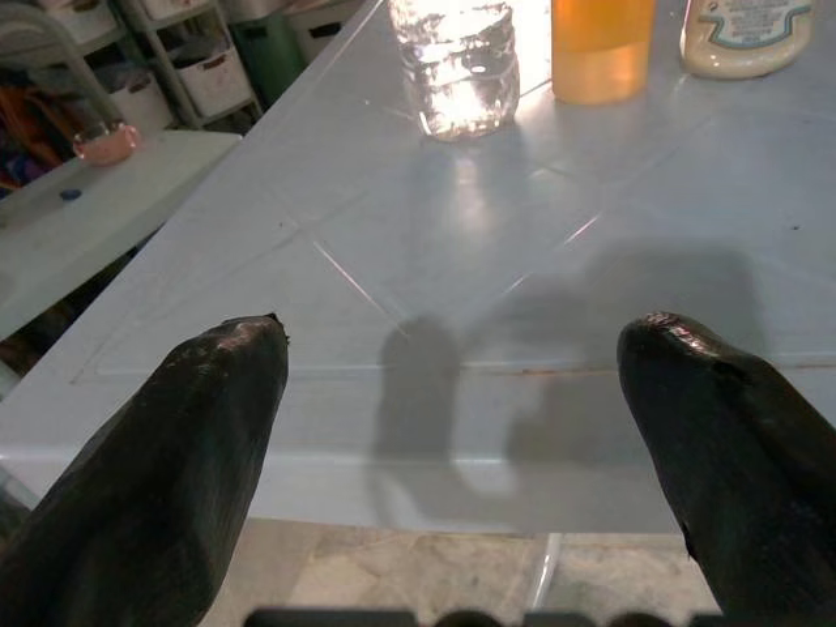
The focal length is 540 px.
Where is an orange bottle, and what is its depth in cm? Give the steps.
Pixel: (598, 35)
Opposite edges: (553, 52), (648, 52)
Size in pixels = 648 - 553 = 95 px
Physical size ≈ 5.1 cm
Depth = focal length × physical size / size in pixels = 540 × 5.1 / 95 = 29.0 cm
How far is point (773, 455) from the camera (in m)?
0.063
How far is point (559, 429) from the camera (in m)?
0.149
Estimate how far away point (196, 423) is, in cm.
6.7
